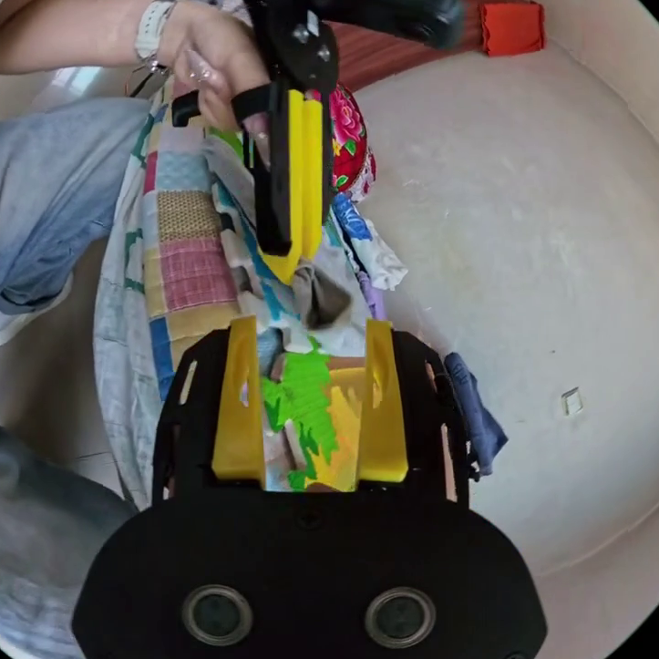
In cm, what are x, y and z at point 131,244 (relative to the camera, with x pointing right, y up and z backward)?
(-30.1, 12.9, -30.9)

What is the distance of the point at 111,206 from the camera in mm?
371

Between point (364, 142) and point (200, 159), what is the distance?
1.249 metres

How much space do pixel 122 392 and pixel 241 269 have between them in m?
0.274

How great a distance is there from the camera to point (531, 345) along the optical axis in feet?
4.003

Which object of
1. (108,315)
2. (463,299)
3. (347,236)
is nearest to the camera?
(108,315)

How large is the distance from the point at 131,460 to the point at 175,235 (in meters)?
0.326

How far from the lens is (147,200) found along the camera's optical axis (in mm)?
286

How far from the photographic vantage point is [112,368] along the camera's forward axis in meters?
0.322

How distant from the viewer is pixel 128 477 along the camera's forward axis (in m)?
0.261

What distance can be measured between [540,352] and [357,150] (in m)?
1.526

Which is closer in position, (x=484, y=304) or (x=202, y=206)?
(x=202, y=206)

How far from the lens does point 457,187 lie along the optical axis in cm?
136.4

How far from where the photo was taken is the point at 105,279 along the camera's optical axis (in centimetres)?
33.3

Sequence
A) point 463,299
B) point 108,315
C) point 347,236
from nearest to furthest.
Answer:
point 108,315, point 347,236, point 463,299

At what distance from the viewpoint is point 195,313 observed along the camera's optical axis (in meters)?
0.272

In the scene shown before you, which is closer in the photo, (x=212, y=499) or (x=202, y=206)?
(x=212, y=499)

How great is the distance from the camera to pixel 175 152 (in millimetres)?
327

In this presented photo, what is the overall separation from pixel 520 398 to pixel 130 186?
1849mm

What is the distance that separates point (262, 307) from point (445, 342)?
1.335 m

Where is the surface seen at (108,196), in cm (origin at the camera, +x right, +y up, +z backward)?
(-43.1, 26.2, -34.8)

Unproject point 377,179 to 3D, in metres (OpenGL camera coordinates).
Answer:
(0.334, 0.994, -1.530)
